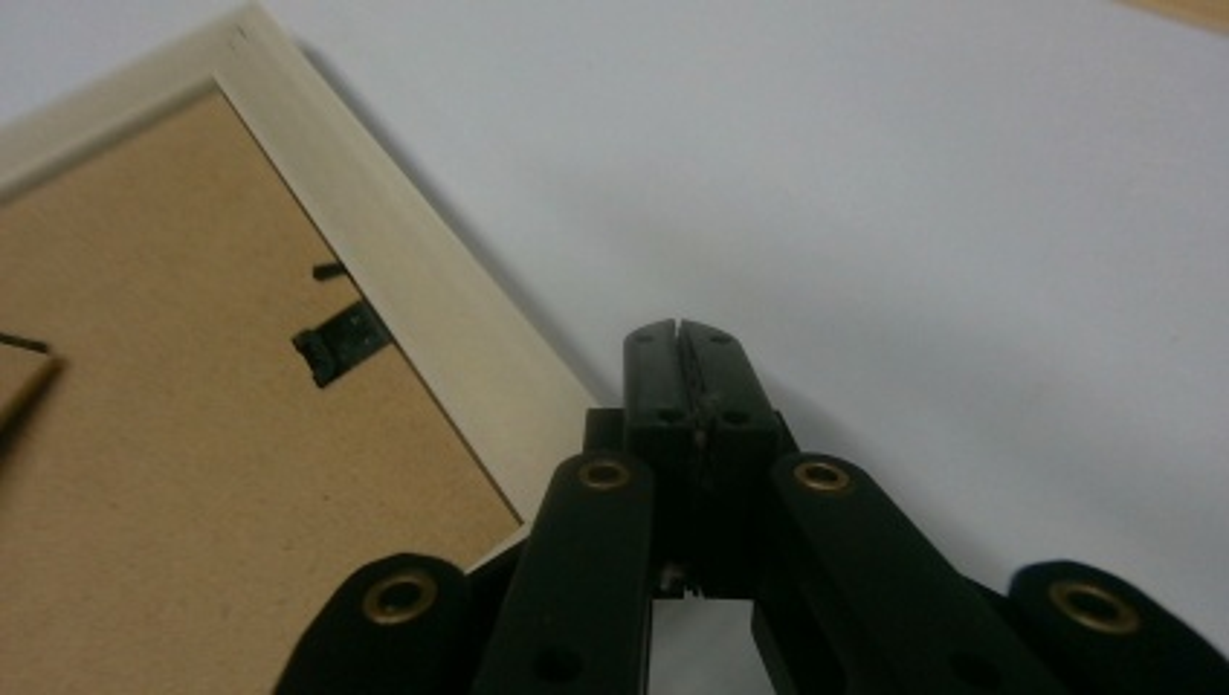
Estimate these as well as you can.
The depth of the small black clip is 14.8 cm.
To fit around the small black clip, the fingers should spread 1.9 cm.
